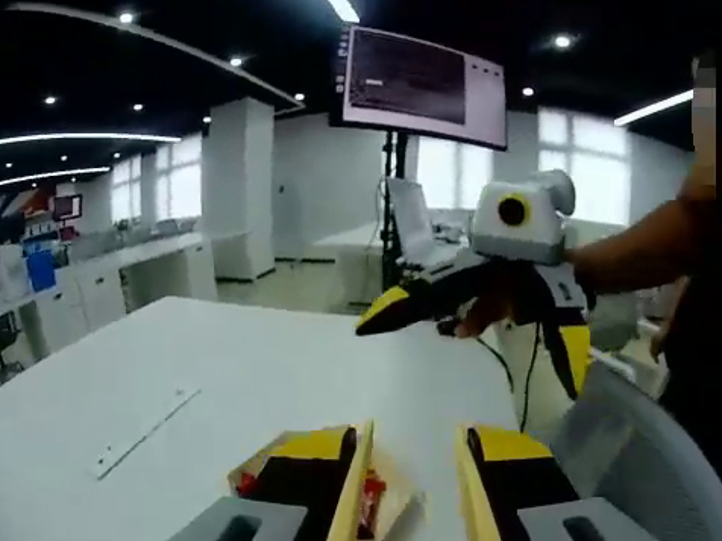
Depth to pixel [173, 208], please. A rough figure will do. -> Approximately 500 cm.
If you measured from the camera, how much farther would pixel [269, 390] be than pixel [499, 209]? A rough figure will do. -> Roughly 32 cm.
I need to know which is nearer the camera, pixel [322, 306] or pixel [287, 99]. -> Pixel [322, 306], by the look of it.
Checking: how far is pixel [335, 135] from my camera right now? A rough figure will do. -> Roughly 457 cm.
From this vantage point, how far off is pixel [508, 190]? A rough figure will do. -> Estimated at 23 cm.
